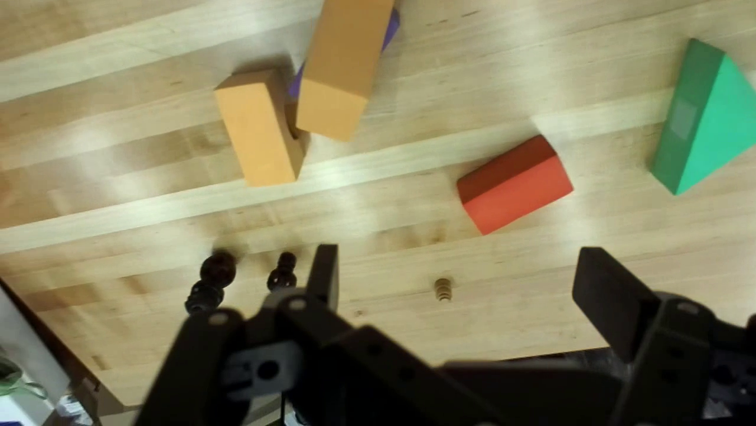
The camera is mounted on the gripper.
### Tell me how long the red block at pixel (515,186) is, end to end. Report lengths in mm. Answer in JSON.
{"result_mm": 75}

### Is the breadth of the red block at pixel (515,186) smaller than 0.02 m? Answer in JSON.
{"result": false}

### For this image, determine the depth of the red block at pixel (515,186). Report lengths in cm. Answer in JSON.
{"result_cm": 31.7}

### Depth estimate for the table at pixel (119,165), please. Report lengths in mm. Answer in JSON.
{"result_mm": 364}

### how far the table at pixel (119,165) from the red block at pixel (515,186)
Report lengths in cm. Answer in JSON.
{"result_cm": 32.3}

